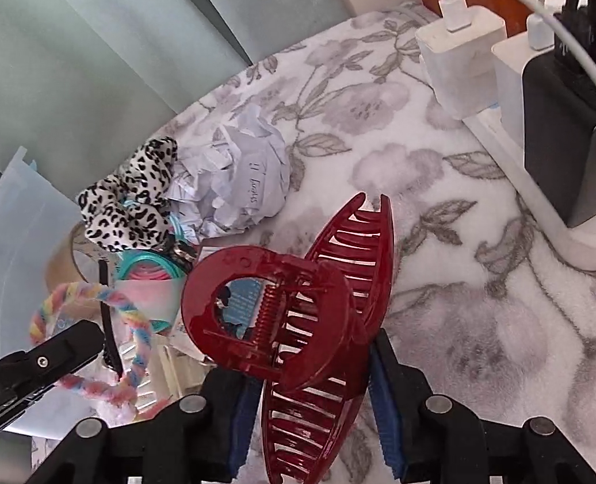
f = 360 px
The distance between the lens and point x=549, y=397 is 0.113m.
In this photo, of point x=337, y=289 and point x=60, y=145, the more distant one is point x=60, y=145.
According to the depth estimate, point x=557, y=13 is 0.069m from the camera.
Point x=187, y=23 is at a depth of 0.308m.
